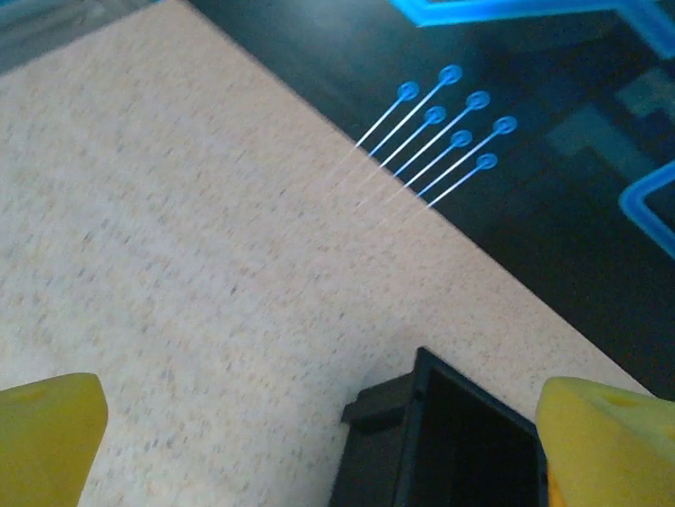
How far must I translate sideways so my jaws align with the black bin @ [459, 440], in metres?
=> right by 0.107 meters
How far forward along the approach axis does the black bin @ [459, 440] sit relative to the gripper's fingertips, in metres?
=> approx. 0.160 meters
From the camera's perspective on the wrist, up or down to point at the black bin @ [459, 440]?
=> down
